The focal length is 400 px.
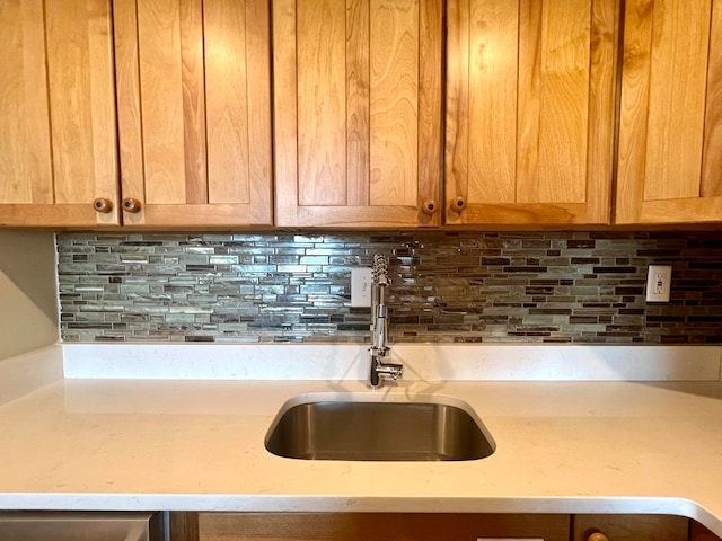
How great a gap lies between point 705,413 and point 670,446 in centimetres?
29

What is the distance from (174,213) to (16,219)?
0.39m

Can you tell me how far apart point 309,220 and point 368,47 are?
1.43 feet

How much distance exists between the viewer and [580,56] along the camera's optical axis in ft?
3.15

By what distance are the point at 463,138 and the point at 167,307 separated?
102 cm

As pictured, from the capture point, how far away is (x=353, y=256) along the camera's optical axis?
1.27 meters

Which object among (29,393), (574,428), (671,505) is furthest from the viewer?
(29,393)

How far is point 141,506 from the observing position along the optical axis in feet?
2.20

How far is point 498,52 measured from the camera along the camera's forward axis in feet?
3.15

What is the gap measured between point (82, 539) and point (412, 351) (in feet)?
2.88

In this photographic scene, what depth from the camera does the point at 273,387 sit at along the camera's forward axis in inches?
47.1

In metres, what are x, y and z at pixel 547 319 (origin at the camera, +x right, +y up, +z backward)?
(0.60, -0.16, -1.28)

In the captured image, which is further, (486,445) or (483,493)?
(486,445)

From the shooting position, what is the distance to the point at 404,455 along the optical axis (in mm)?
1174

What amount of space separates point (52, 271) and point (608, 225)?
163 centimetres

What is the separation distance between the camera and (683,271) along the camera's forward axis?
4.12 ft

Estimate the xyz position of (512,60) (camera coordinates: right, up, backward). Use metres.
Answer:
(0.36, 0.51, -0.96)

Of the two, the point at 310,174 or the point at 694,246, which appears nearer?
the point at 310,174

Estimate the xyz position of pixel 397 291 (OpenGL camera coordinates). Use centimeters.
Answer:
(12, -7, -128)

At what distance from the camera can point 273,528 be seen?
700mm

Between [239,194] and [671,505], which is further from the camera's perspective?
[239,194]

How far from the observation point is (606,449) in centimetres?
82

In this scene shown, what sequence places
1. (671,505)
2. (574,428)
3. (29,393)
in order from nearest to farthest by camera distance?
(671,505), (574,428), (29,393)
